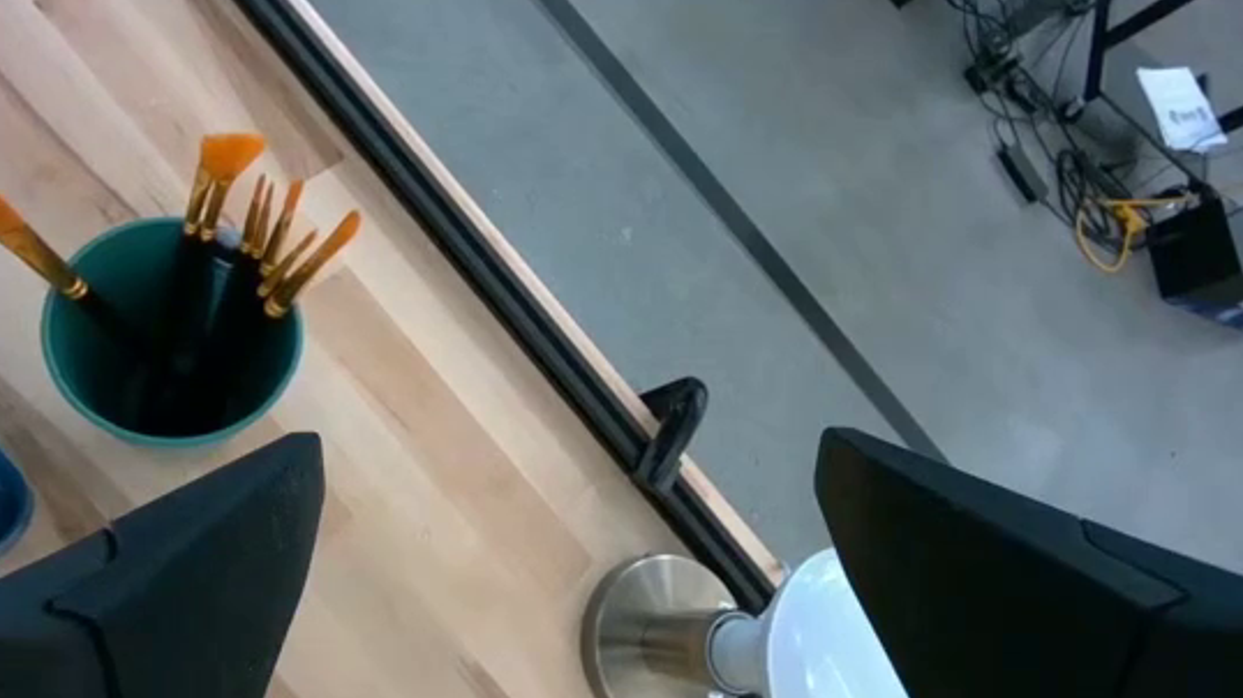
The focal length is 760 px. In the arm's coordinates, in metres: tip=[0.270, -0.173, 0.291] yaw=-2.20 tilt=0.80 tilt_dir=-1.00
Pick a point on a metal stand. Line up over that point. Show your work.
Metal stand: pixel (661, 639)
Spot straight below the gripper: (328, 588)
Error right in the picture ~ 0.177 m
Error up in the picture ~ -0.024 m
Picture right, in the arm's axes = (cos(yaw), sin(yaw)) = (cos(-2.20), sin(-2.20)) = (-0.589, -0.808)
Picture up, in the arm's axes = (-sin(yaw), cos(yaw)) = (0.808, -0.589)
Move = error right * picture right + error up * picture up = 0.177 * (-0.589, -0.808) + (-0.024) * (0.808, -0.589) = (-0.124, -0.129) m
Goal = tip + move = (0.270, -0.173) + (-0.124, -0.129) = (0.146, -0.302) m
Length of the move = sqrt((-0.124)**2 + (-0.129)**2) = 0.179 m
Lined up to begin with (within 0.02 m)? 0.179 >= 0.02, so no
